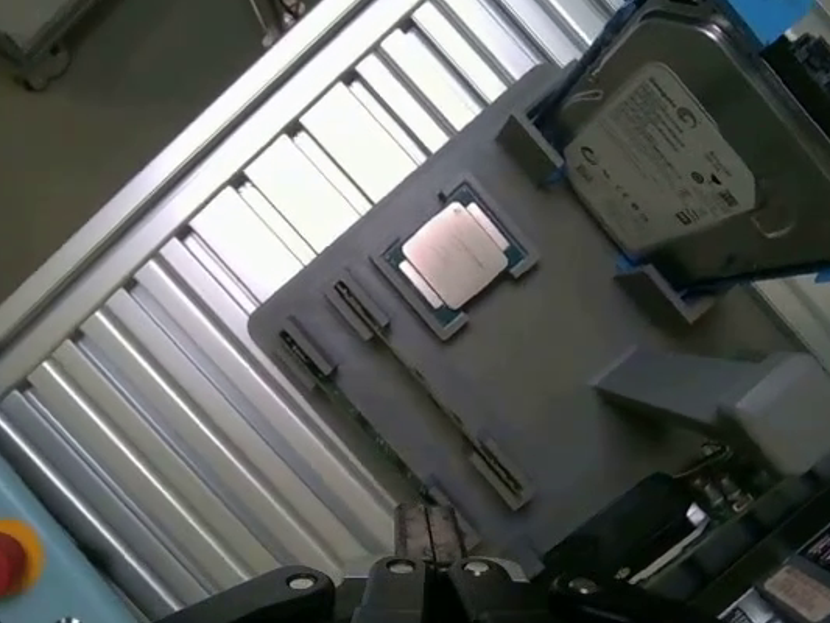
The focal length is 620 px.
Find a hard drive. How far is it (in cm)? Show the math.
Position in the image: (696, 159)
Endpoints: (616, 24), (821, 261)
Size in the image = sqrt((821 - 616)^2 + (261 - 24)^2) = 313 px
Physical size ≈ 10.1 cm
Depth = focal length * physical size / size in the image = 620 * 10.1 / 313 = 20.0 cm
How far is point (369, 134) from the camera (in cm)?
32.1
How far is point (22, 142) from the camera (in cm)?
116.8
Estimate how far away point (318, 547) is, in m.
0.330
